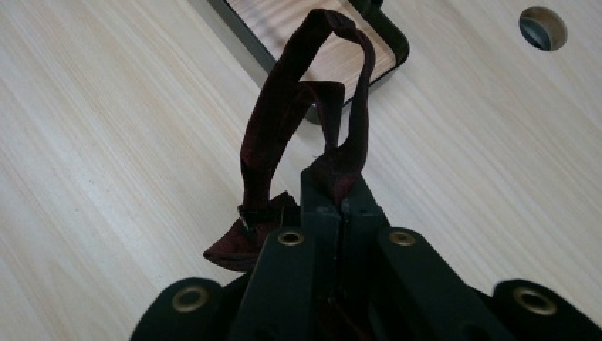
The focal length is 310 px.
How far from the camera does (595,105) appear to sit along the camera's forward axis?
28.5cm

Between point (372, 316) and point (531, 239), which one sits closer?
point (372, 316)

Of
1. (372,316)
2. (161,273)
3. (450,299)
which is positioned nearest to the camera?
(450,299)

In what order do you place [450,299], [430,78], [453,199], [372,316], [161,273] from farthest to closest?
[430,78], [453,199], [161,273], [372,316], [450,299]

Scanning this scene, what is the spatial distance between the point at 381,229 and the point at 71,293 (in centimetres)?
22.6

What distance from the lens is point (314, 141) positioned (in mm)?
247

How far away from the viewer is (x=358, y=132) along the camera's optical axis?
0.090 metres

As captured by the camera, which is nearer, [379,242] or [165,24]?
[379,242]

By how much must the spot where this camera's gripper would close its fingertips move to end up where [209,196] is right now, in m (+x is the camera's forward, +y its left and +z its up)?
(0.117, 0.076, -0.013)

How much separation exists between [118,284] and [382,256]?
20.9 centimetres

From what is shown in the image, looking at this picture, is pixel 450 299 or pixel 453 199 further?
pixel 453 199

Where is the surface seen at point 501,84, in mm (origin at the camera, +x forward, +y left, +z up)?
(279, -183, 78)

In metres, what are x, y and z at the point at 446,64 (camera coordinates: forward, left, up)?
(0.277, -0.132, 0.095)

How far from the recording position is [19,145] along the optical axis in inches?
8.80

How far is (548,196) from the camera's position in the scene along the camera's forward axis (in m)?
0.260

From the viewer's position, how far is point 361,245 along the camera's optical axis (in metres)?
0.079

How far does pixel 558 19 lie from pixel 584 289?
0.833 feet

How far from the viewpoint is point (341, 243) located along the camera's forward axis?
8.3 centimetres

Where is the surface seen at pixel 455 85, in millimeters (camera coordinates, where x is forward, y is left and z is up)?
(273, -138, 75)

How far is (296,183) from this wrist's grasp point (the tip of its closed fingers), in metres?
0.126

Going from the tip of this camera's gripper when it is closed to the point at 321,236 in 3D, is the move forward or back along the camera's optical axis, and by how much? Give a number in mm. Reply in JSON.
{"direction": "back", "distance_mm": 30}

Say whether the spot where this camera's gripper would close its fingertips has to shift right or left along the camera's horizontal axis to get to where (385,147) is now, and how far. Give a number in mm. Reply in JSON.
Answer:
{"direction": "right", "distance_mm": 61}

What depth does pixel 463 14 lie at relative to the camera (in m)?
0.291

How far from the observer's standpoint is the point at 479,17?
0.293m

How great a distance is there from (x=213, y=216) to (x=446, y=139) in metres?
0.200

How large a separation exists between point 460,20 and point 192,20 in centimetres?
24.5

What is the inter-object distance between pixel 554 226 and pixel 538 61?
154mm
